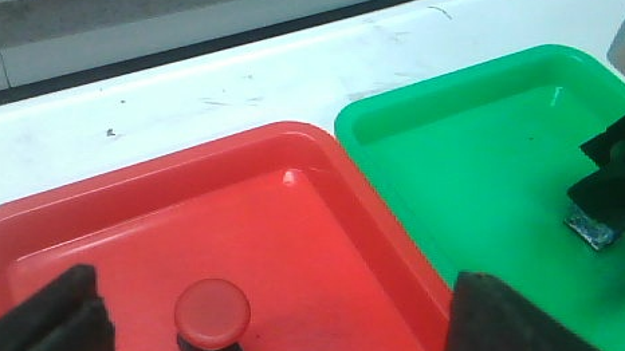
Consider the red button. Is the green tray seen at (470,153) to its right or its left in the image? Right.
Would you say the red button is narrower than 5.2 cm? Yes.
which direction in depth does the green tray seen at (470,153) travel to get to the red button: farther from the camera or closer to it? Closer.
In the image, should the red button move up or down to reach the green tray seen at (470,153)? Up.
